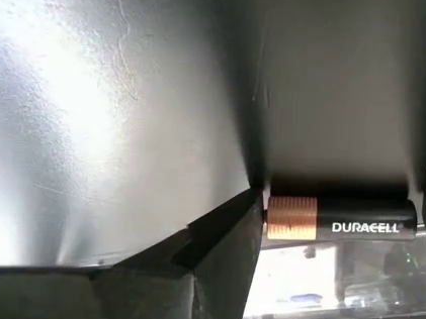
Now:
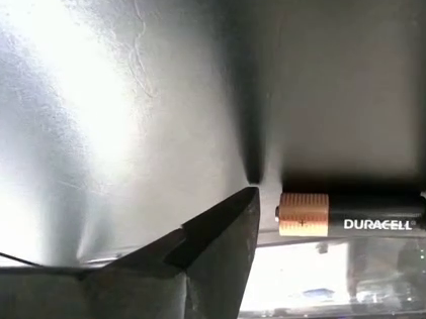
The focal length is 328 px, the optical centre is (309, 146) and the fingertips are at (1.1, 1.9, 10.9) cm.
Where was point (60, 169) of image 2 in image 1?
[39, 172]
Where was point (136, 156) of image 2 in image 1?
[120, 159]
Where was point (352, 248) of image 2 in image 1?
[340, 252]
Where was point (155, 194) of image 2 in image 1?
[140, 198]
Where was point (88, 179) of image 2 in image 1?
[70, 183]
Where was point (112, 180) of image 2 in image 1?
[95, 183]
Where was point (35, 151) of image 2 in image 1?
[12, 154]
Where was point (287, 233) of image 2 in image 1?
[275, 237]
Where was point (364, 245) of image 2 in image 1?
[352, 249]
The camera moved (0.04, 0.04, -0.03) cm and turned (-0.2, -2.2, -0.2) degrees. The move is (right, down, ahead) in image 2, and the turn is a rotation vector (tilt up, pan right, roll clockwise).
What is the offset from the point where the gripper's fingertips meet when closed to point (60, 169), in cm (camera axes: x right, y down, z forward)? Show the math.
In image 1: (39, 172)
Lens distortion: small
Without the rotation = (39, 172) rotated by (0.2, 2.2, 0.2) degrees = (59, 169)
Shift in x = 59 − 60 = -1 px, too small to triangulate
Estimated depth ≈ 10.2 cm
Right of the camera ≈ -7.9 cm
Down from the camera ≈ 0.7 cm
From the fingertips = (right, down, depth) − fingertips = (-7.9, 0.7, 10.2) − (1.1, 1.9, 10.9) = (-9.0, -1.2, -0.7) cm
Between the fingers? no
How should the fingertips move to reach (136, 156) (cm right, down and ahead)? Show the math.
In image 1: (120, 159)
Lens distortion: small
Without the rotation = (120, 159) rotated by (0.2, 2.2, 0.2) degrees = (136, 157)
Shift in y = 157 − 156 = 1 px, too small to triangulate
Estimated depth ≈ 9.9 cm
Right of the camera = (x − centre x) × depth ÷ focal length = (136 − 309) × 9.9 ÷ 328 = -5.2 cm
Down from the camera = (y − centre y) × depth ÷ focal length = (156 − 146) × 9.9 ÷ 328 = 0.3 cm
From the fingertips = (right, down, depth) − fingertips = (-5.2, 0.3, 9.9) − (1.1, 1.9, 10.9) = (-6.3, -1.6, -1.0) cm
Between the fingers? no
